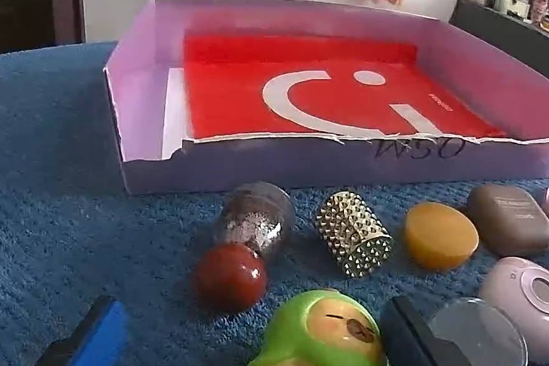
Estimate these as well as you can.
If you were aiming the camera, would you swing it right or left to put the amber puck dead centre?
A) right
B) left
A
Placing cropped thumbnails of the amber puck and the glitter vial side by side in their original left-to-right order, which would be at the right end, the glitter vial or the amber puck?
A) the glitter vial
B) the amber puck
B
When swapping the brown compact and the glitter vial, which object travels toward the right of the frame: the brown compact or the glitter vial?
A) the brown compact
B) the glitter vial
B
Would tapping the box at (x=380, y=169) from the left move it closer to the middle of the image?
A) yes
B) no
B
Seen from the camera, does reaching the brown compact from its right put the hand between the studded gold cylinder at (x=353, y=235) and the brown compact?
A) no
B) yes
A
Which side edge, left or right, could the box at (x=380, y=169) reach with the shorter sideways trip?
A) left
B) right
B
